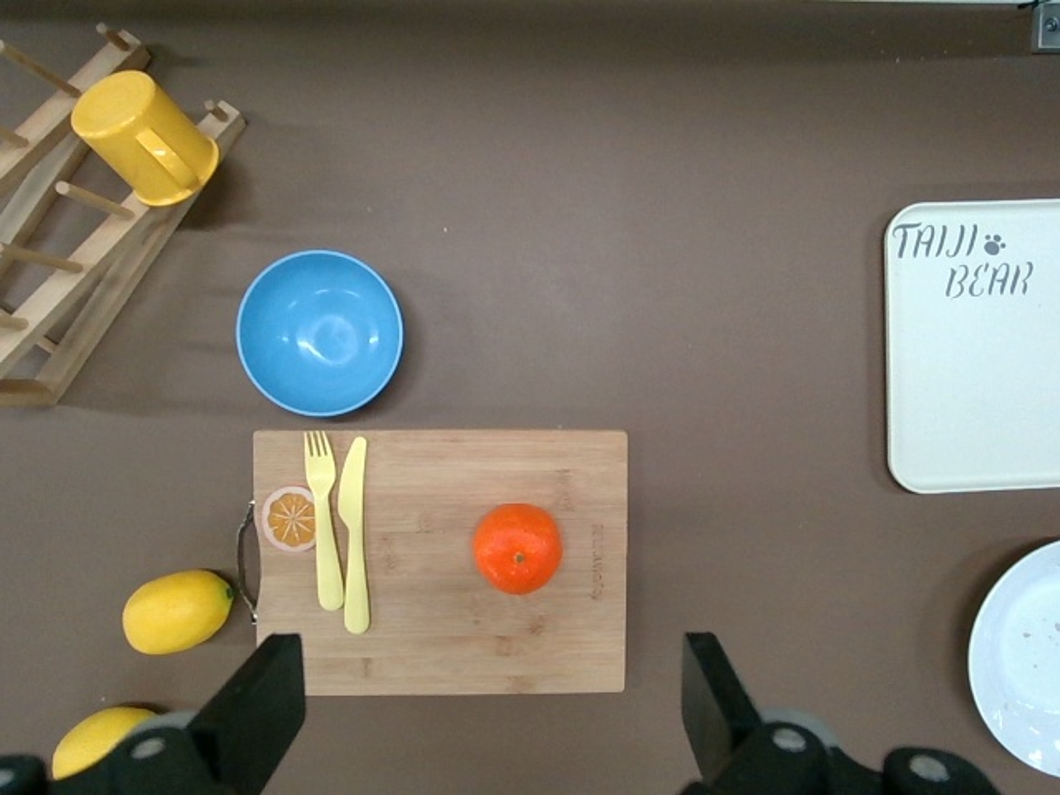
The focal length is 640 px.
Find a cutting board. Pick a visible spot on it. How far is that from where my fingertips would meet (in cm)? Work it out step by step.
Where the fingertips would meet: pixel (495, 647), depth ≈ 16.4 cm
Cutting board: pixel (448, 633), depth ≈ 57.5 cm
Ahead = object depth − fingertip depth = 57.5 − 16.4 = 41.1 cm
Right of the fingertips ≈ -6.8 cm
Down from the fingertips ≈ 14.3 cm
Total distance = √(ahead² + right² + down²) = √(41.1² + (-6.8)² + 14.3²) = 44.0 cm
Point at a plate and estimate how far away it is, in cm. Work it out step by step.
Pixel: (1014, 650)
Edge pixels: (1014, 567), (1014, 754)
Apparent span = 754 − 567 = 187 px
True span ≈ 17.2 cm
Depth = focal length × true span / apparent span = 640 × 17.2 / 187 = 58.9 cm
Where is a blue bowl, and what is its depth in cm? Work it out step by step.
Pixel: (318, 322)
Edge pixels: (318, 250), (318, 416)
Apparent span = 416 − 250 = 166 px
True span ≈ 13.8 cm
Depth = focal length × true span / apparent span = 640 × 13.8 / 166 = 53.2 cm
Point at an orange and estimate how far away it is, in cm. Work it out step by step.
Pixel: (517, 542)
Edge pixels: (472, 549), (562, 549)
Apparent span = 562 − 472 = 90 px
True span ≈ 7.3 cm
Depth = focal length × true span / apparent span = 640 × 7.3 / 90 = 51.9 cm
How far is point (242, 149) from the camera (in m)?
0.57
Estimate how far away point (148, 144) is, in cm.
46.4
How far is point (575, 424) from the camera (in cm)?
58.8
